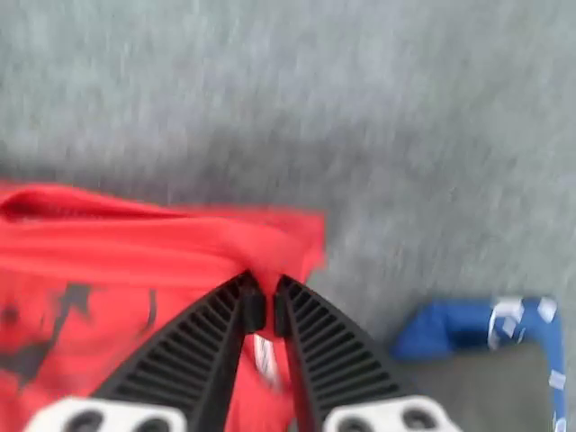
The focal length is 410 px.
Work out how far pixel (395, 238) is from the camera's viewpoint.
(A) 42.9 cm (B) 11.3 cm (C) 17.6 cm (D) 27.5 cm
(D)
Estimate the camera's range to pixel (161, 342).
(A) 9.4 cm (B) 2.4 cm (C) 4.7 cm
(A)
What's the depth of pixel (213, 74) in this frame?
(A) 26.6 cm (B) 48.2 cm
(A)
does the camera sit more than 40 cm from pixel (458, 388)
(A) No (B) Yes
(A)
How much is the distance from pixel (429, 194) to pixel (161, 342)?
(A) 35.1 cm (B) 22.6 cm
(B)
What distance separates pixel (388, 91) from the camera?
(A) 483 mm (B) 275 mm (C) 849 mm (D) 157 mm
(B)
